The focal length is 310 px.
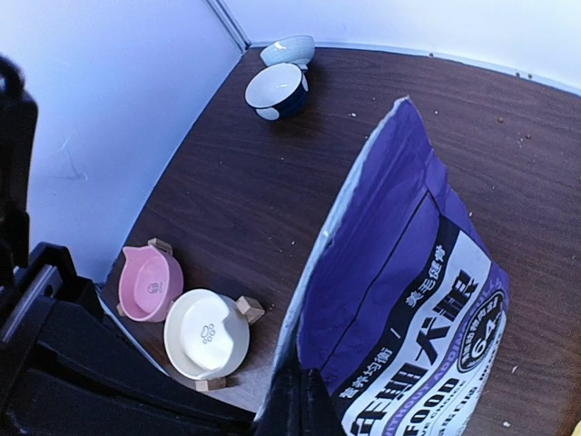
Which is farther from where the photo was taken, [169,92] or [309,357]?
[169,92]

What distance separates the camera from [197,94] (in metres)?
0.701

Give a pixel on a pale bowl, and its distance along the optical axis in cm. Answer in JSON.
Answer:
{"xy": [289, 50], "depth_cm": 52.2}

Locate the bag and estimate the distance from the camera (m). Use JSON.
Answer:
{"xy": [408, 272], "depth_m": 0.133}

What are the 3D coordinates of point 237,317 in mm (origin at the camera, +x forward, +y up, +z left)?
(386, -133, 76)

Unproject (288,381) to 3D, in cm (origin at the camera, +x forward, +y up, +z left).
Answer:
(8.0, -4.8, 0.2)

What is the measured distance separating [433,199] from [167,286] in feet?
1.357

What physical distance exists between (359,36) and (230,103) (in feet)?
1.034

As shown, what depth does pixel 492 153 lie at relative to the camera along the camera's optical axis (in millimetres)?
378

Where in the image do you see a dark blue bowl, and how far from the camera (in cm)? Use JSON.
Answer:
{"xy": [277, 89], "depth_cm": 50.5}

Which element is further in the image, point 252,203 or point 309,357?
point 252,203

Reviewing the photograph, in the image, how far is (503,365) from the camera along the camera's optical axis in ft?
0.901

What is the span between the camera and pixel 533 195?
333 mm

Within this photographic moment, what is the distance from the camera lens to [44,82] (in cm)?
39.7

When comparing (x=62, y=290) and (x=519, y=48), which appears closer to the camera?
(x=62, y=290)

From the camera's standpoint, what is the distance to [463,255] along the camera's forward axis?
14.8 cm

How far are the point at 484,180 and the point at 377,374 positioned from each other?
344 mm

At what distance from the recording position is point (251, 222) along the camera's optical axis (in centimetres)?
48.7

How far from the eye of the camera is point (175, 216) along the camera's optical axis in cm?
56.2

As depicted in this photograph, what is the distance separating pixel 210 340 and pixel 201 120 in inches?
18.68
